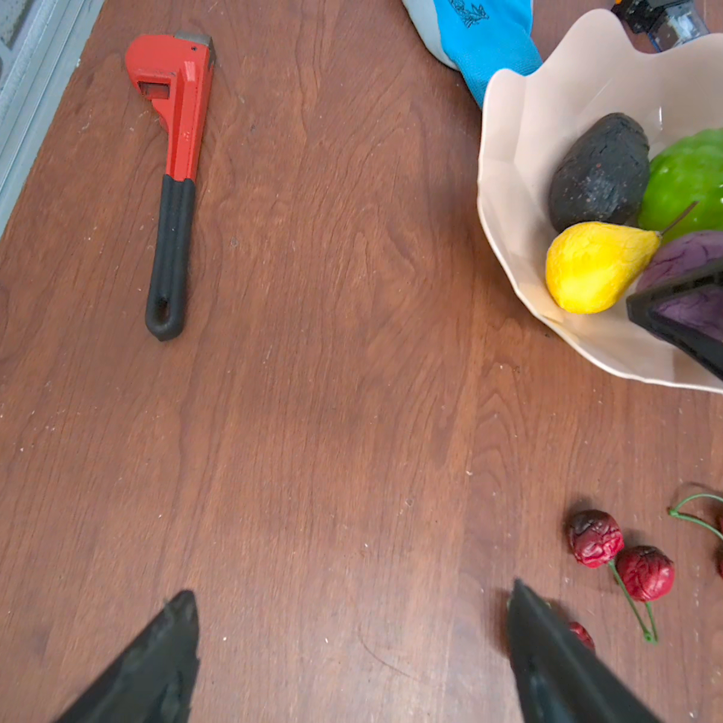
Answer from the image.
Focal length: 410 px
Determine, in the wrist camera frame, whether the TCP must shift up or down to point straight at the dark avocado near (604, 169). Answer: up
lateral delta fingertips to the purple lumpy fruit near (700, 309) Answer: 19.2 cm right
Find how much the yellow pear near (600, 254) is above or below the end effector axis, per the wrist camera. Answer: 3.7 cm up
What is the remaining forward travel for the fingers to reach the dark avocado near (604, 169)? Answer: 22.6 cm
whats the distance gripper tips -> the red pipe wrench near (166, 61) Answer: 36.7 cm
